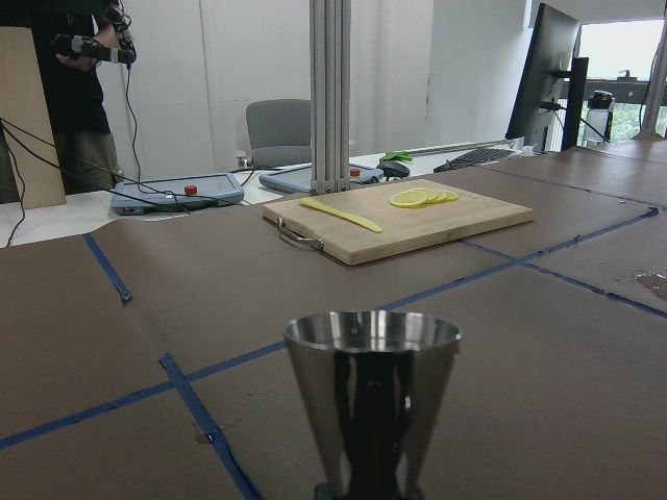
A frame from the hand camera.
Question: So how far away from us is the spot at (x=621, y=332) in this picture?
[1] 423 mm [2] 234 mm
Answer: 1

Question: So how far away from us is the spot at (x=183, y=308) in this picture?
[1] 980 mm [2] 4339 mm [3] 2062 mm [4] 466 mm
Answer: 4

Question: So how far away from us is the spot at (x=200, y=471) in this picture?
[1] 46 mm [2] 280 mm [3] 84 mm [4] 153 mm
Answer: 2

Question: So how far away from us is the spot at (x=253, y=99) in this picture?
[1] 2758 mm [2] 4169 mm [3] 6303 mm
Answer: 1

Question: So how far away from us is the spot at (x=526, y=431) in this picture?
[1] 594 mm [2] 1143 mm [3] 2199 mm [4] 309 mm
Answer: 4

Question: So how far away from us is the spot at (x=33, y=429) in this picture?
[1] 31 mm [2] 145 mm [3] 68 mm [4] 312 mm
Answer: 4

